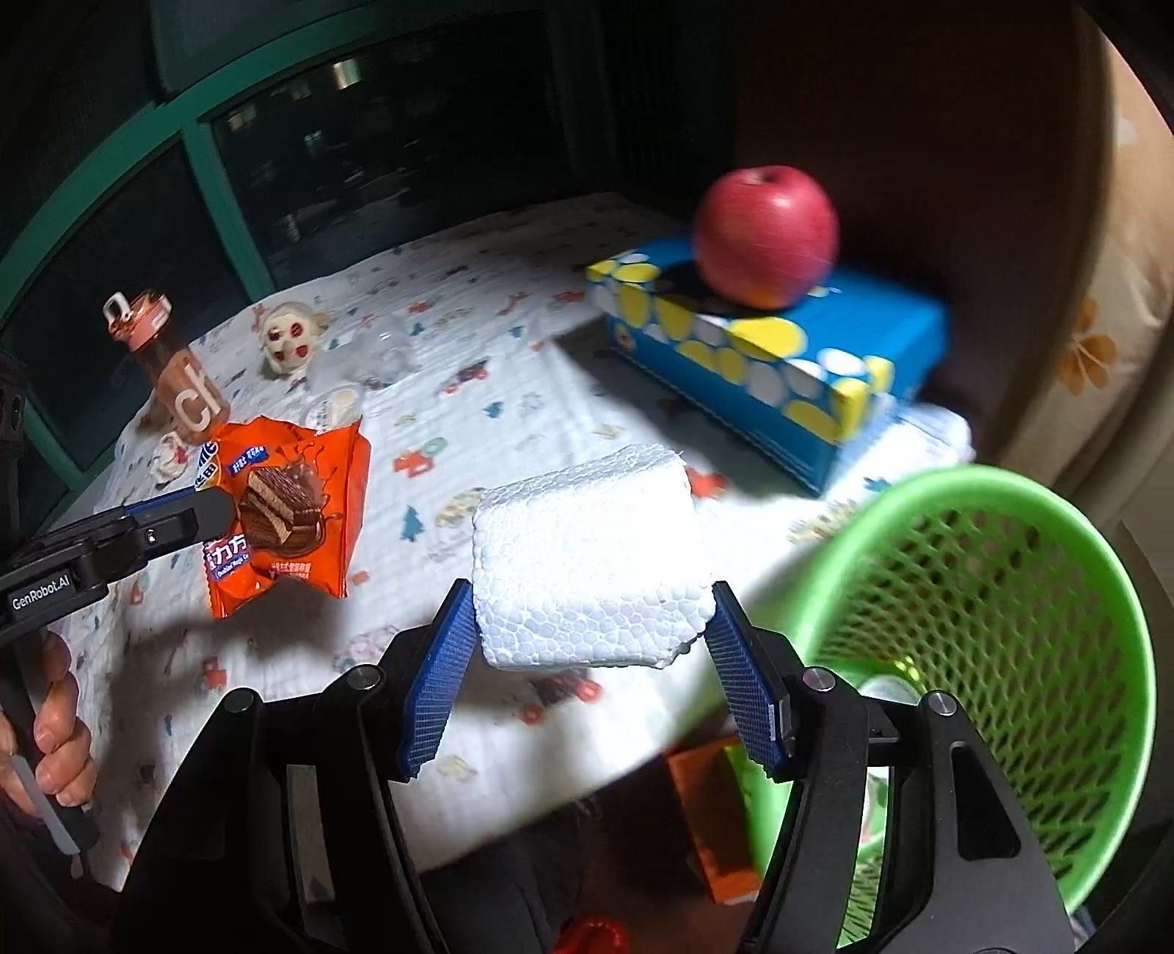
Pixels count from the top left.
Given the cloth seen at x=519, y=389 and the blue tissue box seen at x=808, y=382, return the one farther from the camera.
The cloth is farther.
From this photo, how wide is the foam block seen at x=588, y=558?
About 5.9 cm, judging by the image.
Which is nearer to the camera, would you say: the foam block seen at x=588, y=558 or the green basket seen at x=972, y=584?
That's the foam block.
How far is the foam block seen at x=588, y=558 to the green basket seen at x=972, y=584?
Looks like 27.5 cm.
